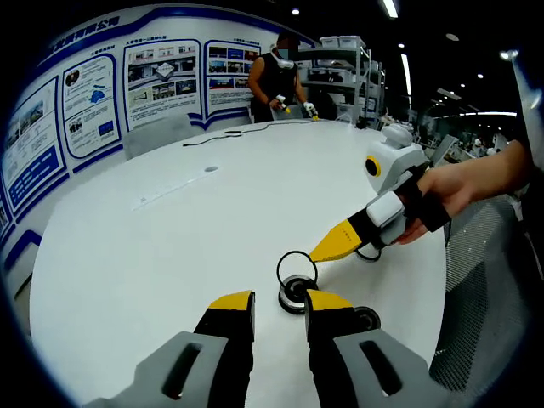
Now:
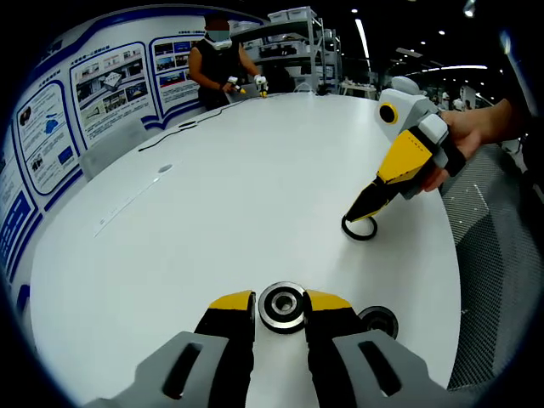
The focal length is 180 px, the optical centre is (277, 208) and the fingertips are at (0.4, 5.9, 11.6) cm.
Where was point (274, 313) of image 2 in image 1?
[292, 295]
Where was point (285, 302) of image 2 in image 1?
[301, 289]
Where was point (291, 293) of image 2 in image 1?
[306, 283]
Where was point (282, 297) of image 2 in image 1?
[299, 285]
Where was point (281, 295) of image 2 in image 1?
[298, 283]
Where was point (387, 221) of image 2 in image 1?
[391, 250]
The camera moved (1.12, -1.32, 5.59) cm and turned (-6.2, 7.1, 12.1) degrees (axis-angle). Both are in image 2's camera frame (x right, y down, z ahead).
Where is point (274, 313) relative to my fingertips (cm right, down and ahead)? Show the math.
Same point in image 1: (292, 295)
Lens distortion: too large to triangulate
Depth by eye ≈ 12.1 cm
Right of the camera ≈ -0.2 cm
Down from the camera ≈ 8.0 cm
From the fingertips = (right, down, depth) − fingertips = (-0.2, 8.0, 12.1) − (0.4, 5.9, 11.6) = (-0.6, 2.1, 0.5) cm
Is that point where the fingertips would close? no
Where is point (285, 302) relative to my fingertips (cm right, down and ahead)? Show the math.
Same point in image 1: (301, 289)
Lens distortion: small
Corrected for the turn = (301, 289) rotated by (6.2, -7.1, -12.1) degrees = (292, 262)
Shift in y = 262 − 302 = -40 px
Pixels from centre = 262 − 208 = 54 px
Depth = (focal length × move down − pixels from centre × move ahead) / shift = (180 × (-1.32) − 54 × 5.59) / (-40) = (-237.6 − 301.86) / (-40) = -539.46 / (-40) = 13.5 cm
Right of the camera ≈ 0.7 cm
Down from the camera ≈ 7.8 cm
From the fingertips = (right, down, depth) − fingertips = (0.7, 7.8, 13.5) − (0.4, 5.9, 11.6) = (0.3, 1.9, 1.9) cm
Is that point where the fingertips would close? no
